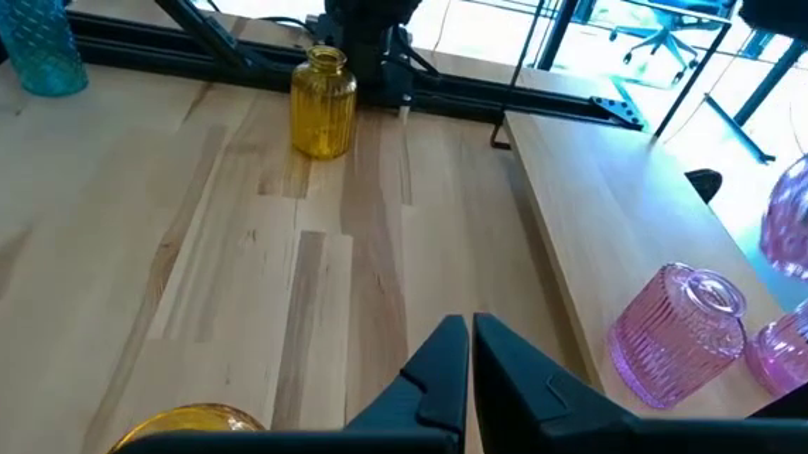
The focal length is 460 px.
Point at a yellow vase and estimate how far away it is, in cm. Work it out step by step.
Position in the image: (324, 82)
Edge pixels: (319, 157), (326, 47)
Span in the image = sqrt((326 - 319)^2 + (157 - 47)^2) = 110 px
Actual span: about 10.2 cm
Distance = focal length * actual span / span in the image = 460 * 10.2 / 110 = 42.7 cm
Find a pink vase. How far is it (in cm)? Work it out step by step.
Position in the image: (675, 333)
Edge pixels: (628, 384), (729, 283)
Span in the image = sqrt((729 - 628)^2 + (384 - 283)^2) = 143 px
Actual span: about 8.6 cm
Distance = focal length * actual span / span in the image = 460 * 8.6 / 143 = 27.7 cm
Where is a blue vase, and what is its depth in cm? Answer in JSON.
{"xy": [28, 20], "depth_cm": 40.1}
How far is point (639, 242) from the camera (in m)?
0.408
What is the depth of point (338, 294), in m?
0.356
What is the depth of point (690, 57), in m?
3.265
